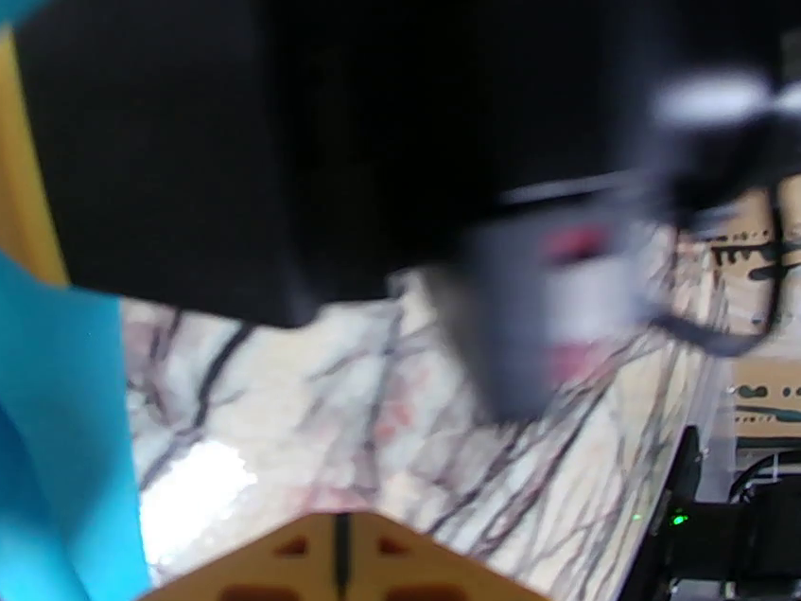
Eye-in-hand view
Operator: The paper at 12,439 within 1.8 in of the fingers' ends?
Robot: no
